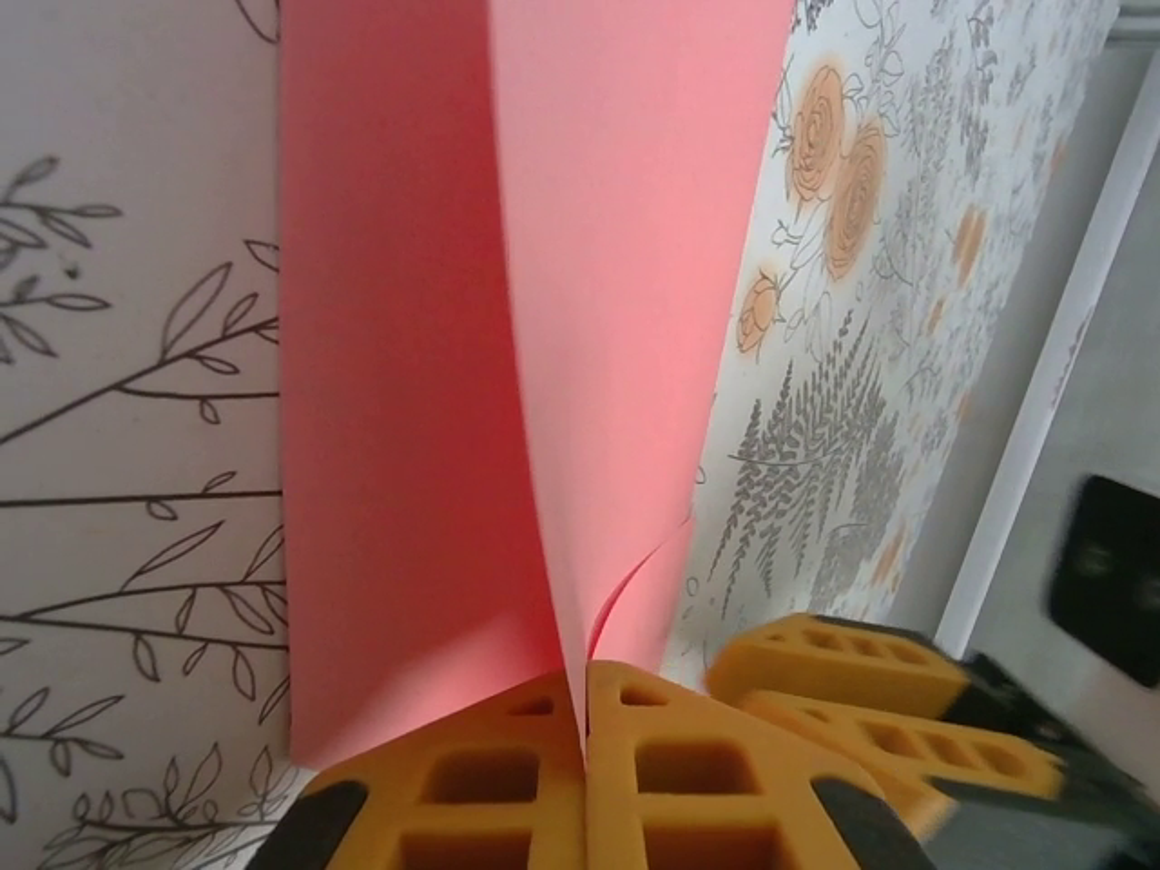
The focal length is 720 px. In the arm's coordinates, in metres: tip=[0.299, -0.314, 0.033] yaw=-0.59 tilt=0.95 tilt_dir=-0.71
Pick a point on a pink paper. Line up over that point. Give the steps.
Pink paper: pixel (582, 243)
Spot straight below the gripper: (499, 650)
Offset right in the image ≈ 0.027 m
Offset up in the image ≈ 0.052 m
Image right, in the arm's axes = (cos(yaw), sin(yaw)) = (cos(-0.59), sin(-0.59)) = (0.831, -0.556)
Image up, in the arm's axes = (-sin(yaw), cos(yaw)) = (0.556, 0.831)
Move = offset right × image right + offset up × image up = 0.027 × (0.831, -0.556) + 0.052 × (0.556, 0.831) = (0.051, 0.028) m
Target = tip + move = (0.299, -0.314) + (0.051, 0.028) = (0.350, -0.286) m
Distance to move = √(0.051² + 0.028²) = 0.058 m
Lined up before moving (within 0.02 m)? 0.058 ≥ 0.02, so no
